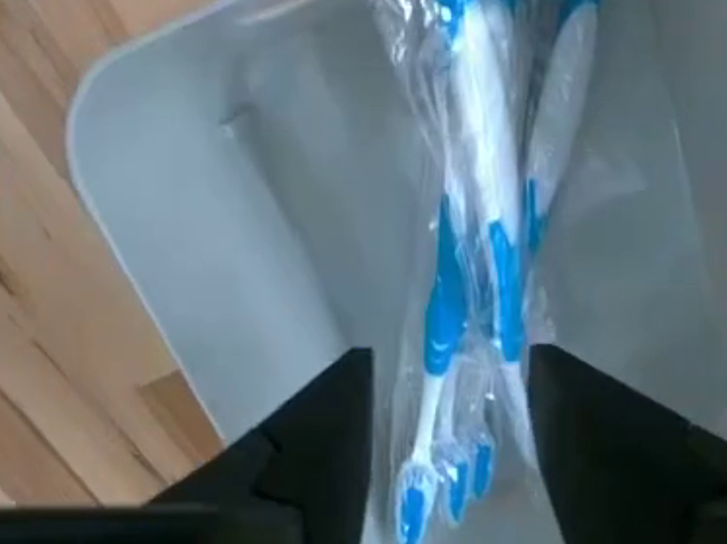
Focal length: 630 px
What would it take, sideways and vertically, for the arm to point at the pale bin seen at (197,183) (millimetres)? Digits only. Positive means right and down.
-65, -16
By how much should the gripper move forward to bring its tips level with the pale bin seen at (197,183) (millimetres)? Digits only.
68
